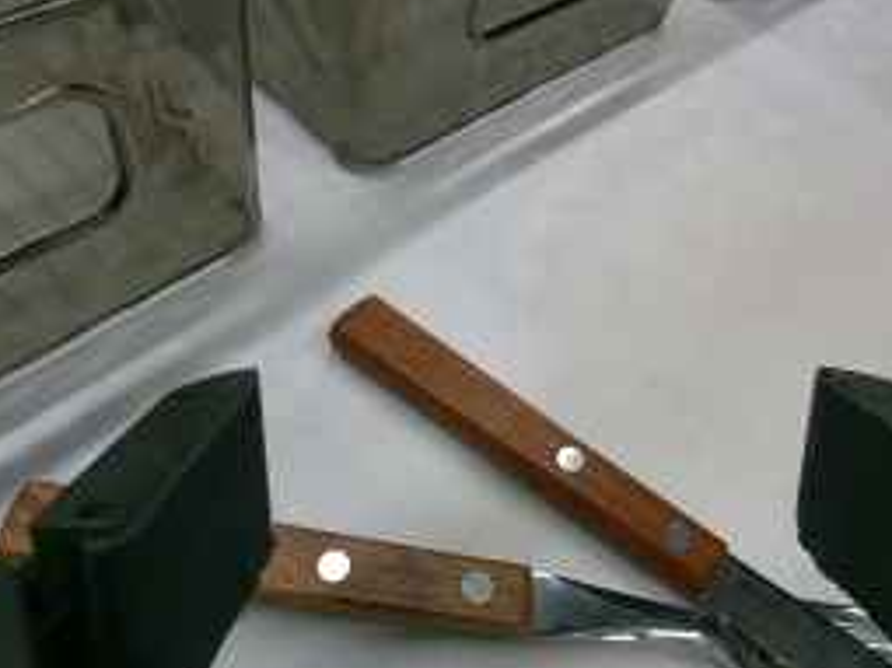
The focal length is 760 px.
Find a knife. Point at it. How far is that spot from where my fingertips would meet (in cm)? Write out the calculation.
Where the fingertips would meet: at (540, 411), depth: about 11.4 cm
Knife: at (379, 337), depth: about 17.4 cm
Ahead = object depth - fingertip depth = 17.4 - 11.4 = 6.0 cm
Right of the fingertips: about -3.2 cm
Down from the fingertips: about -1.3 cm
Total distance = sqrt(ahead^2 + right^2 + down^2) = sqrt(6.0^2 + (-3.2)^2 + (-1.3)^2) = 6.9 cm
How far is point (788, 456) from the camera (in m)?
0.18
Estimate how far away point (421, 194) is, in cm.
21.4
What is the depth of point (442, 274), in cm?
19.9
